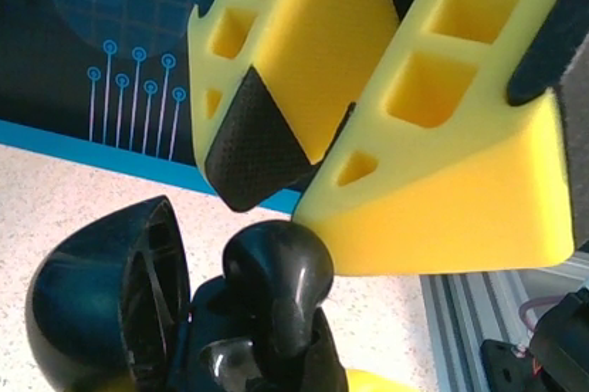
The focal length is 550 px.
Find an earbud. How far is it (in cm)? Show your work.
Pixel: (277, 263)
Edge pixels: (260, 223), (309, 347)
Span in the image = sqrt((309 - 260)^2 + (347 - 223)^2) = 133 px
Actual span: about 1.7 cm
Distance from the camera = focal length * actual span / span in the image = 550 * 1.7 / 133 = 7.0 cm
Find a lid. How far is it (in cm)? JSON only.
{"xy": [109, 294], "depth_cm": 5.9}
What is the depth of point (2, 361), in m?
0.433
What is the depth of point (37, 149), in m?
0.708
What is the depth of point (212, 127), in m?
0.101
